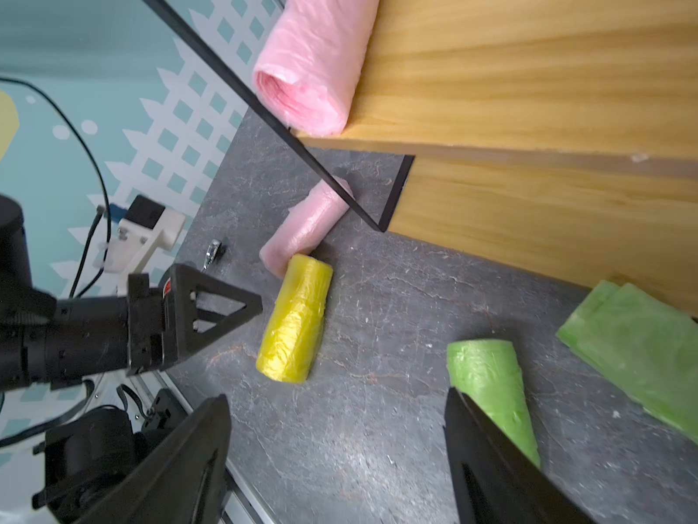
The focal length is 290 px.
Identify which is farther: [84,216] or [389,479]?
[84,216]

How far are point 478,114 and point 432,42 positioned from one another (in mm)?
62

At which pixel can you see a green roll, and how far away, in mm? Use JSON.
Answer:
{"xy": [486, 377], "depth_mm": 226}

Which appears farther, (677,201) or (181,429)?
(677,201)

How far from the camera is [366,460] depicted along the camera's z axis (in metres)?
0.29

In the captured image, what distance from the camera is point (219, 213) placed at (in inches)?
20.92

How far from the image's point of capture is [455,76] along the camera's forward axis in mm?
161

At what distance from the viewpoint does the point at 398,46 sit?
0.19m

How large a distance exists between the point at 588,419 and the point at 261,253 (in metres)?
0.34

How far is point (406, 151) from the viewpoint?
0.552 ft

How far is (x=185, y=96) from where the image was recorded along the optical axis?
1.770 ft

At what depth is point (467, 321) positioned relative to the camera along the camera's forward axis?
287 mm

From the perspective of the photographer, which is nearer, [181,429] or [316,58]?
[181,429]

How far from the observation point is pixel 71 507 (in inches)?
10.34

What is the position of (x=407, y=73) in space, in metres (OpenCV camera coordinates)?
(0.035, -0.107, 0.178)

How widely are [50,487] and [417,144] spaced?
424 millimetres

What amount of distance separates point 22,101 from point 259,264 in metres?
0.39

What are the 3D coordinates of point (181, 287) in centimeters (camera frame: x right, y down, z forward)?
(-12.9, 1.8, 21.9)
